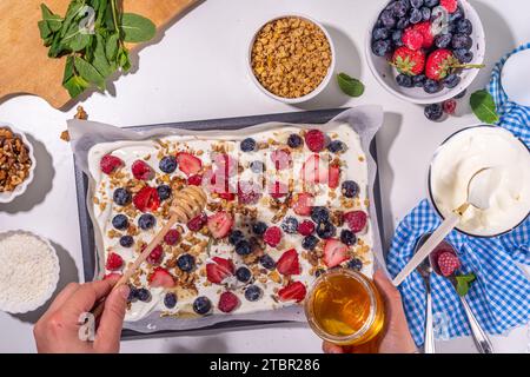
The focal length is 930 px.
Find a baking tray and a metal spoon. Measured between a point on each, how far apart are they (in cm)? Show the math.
Baking tray: at (204, 127), depth ≈ 88.4 cm
Metal spoon: at (429, 299), depth ≈ 85.8 cm
Difference across the image ≈ 26.3 cm
Depth difference = 88.4 - 85.8 = 2.6 cm
Straight-line distance = √(difference across the image² + depth difference²) = √(26.3² + 2.6²) = 26.4 cm
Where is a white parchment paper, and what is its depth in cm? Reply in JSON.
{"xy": [292, 313], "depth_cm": 87.4}
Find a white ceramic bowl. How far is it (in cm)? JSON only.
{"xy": [318, 87], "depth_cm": 85.9}
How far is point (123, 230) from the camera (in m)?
0.88
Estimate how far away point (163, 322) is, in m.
0.88
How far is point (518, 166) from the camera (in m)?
0.84
